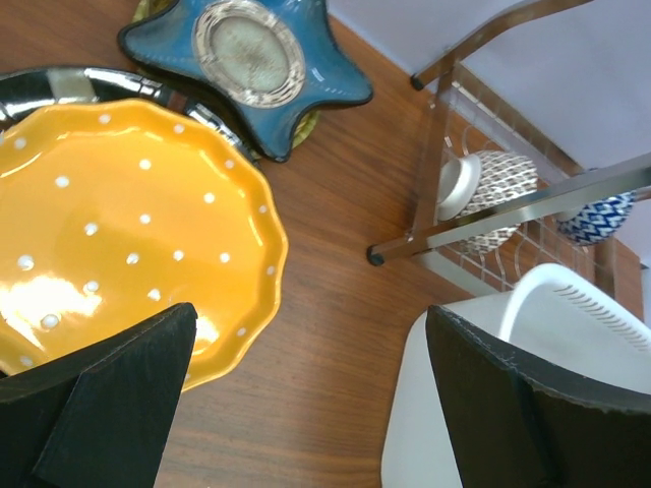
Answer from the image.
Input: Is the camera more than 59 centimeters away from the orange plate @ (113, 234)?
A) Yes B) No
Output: B)
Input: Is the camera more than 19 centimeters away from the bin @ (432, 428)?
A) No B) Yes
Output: B)
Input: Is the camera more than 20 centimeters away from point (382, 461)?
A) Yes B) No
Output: A)
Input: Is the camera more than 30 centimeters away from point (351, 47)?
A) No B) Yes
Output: B)
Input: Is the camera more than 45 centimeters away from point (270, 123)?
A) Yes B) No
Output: B)
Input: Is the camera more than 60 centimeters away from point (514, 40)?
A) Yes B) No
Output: B)
